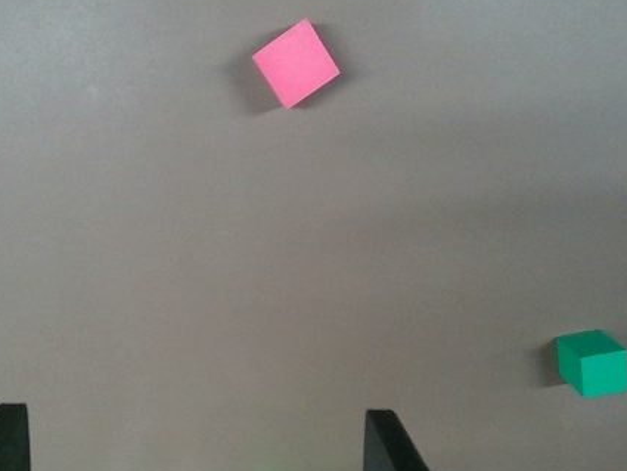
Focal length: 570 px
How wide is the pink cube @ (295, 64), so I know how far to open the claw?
I'd put it at 60 millimeters.
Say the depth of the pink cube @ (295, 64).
Depth: 530 millimeters.
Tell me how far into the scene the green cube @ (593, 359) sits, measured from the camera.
Estimated at 603 millimeters.
